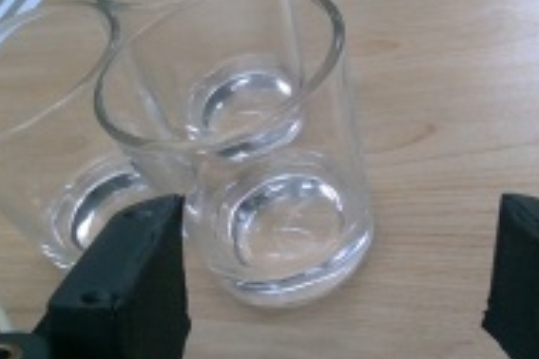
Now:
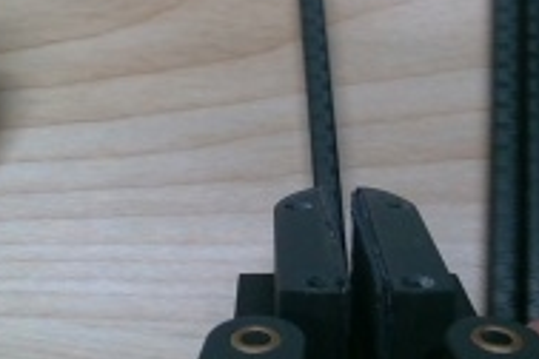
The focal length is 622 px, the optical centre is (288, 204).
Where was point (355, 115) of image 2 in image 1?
out of view
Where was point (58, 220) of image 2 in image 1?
out of view
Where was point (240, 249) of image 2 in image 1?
out of view
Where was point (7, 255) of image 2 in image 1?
out of view
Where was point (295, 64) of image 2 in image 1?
out of view
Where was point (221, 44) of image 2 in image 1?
out of view
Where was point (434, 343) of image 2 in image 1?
on the gripper
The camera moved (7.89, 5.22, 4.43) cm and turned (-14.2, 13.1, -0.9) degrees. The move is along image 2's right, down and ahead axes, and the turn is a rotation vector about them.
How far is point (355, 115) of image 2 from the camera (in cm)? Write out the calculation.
Match in image 1: out of view, so can't triangulate
Estimated depth ~ 13.1 cm
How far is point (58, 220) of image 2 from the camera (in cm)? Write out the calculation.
Match in image 1: out of view, so can't triangulate
Estimated depth ~ 12.5 cm
